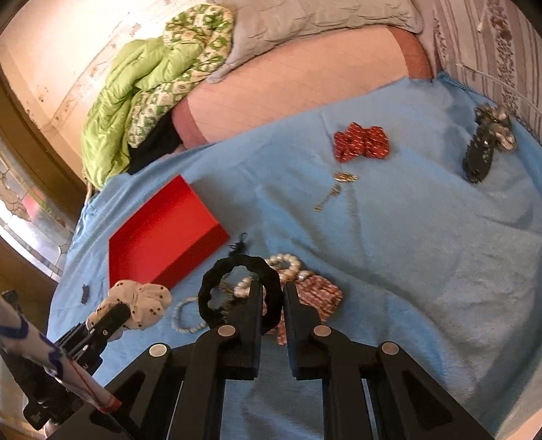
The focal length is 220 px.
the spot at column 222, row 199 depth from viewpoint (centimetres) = 39
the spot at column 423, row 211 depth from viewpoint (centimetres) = 22
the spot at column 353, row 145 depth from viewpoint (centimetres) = 30
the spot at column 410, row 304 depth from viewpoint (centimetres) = 16
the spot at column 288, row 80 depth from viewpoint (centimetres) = 50
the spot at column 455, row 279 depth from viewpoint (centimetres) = 16
